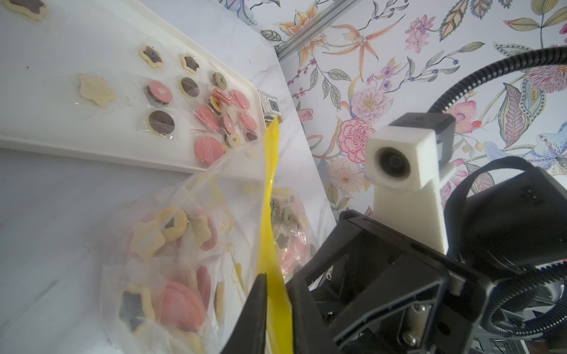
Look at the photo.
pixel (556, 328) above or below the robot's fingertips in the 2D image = below
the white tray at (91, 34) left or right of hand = left
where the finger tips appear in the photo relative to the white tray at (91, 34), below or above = below
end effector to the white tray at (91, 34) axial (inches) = 8.2
